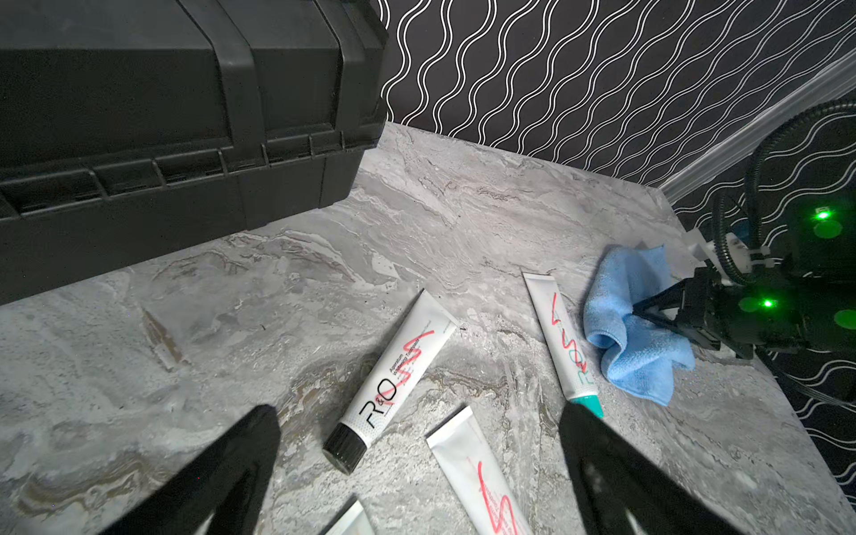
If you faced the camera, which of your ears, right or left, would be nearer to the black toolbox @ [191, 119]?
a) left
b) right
b
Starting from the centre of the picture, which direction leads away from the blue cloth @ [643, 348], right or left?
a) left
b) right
a
